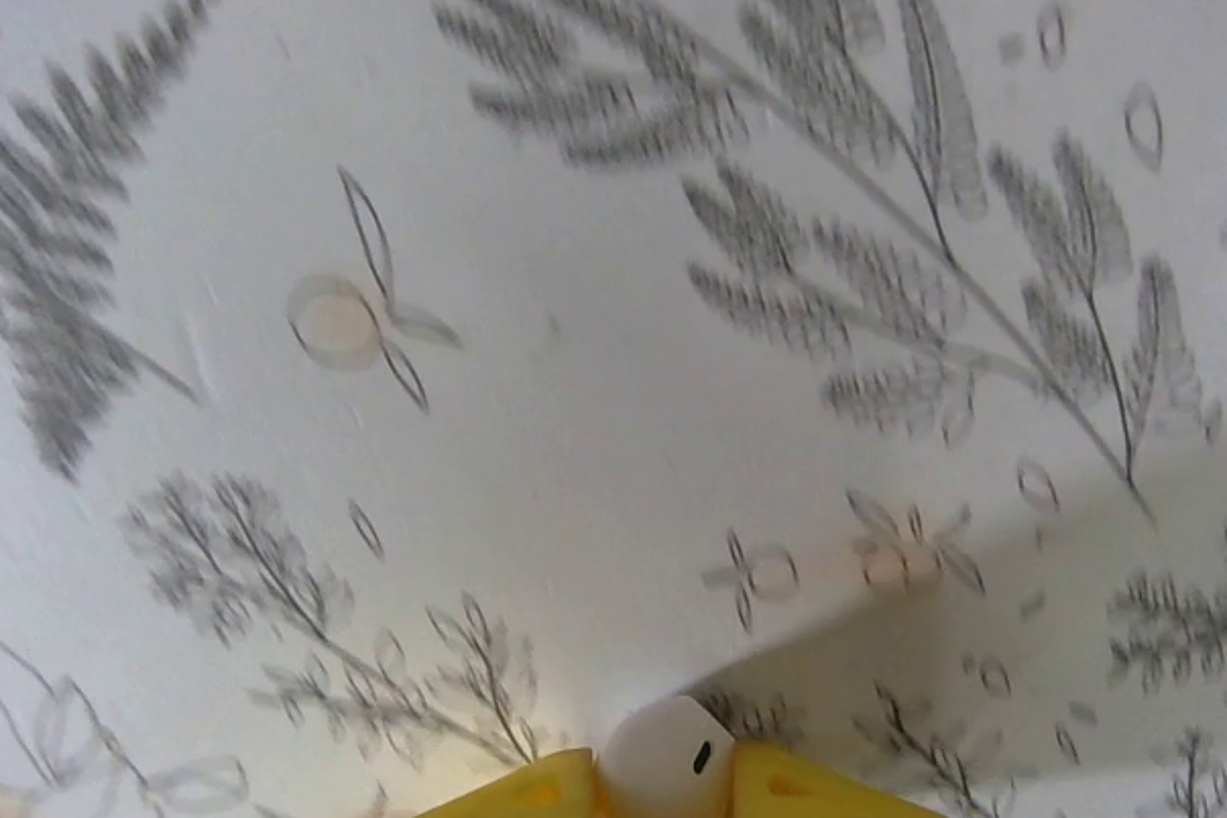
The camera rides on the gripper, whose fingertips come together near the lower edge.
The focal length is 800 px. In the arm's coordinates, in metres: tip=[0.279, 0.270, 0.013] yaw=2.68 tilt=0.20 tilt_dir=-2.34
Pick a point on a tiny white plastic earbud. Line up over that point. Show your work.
Tiny white plastic earbud: pixel (666, 774)
Where the gripper would land: (661, 790)
Gap right in the picture ≈ 0.000 m
Gap up in the picture ≈ 0.006 m
Picture right, in the arm's axes = (cos(yaw), sin(yaw)) = (cos(2.68), sin(2.68)) = (-0.895, 0.445)
Picture up, in the arm's axes = (-sin(yaw), cos(yaw)) = (-0.445, -0.895)
Move = gap right × picture right + gap up × picture up = 0.000 × (-0.895, 0.445) + 0.006 × (-0.445, -0.895) = (-0.003, -0.005) m
Target = tip + move = (0.279, 0.270) + (-0.003, -0.005) = (0.276, 0.265) m
Distance to move = √((-0.003)² + (-0.005)²) = 0.006 m
Lined up before the move (within 0.02 m)? 0.006 < 0.02, so yes
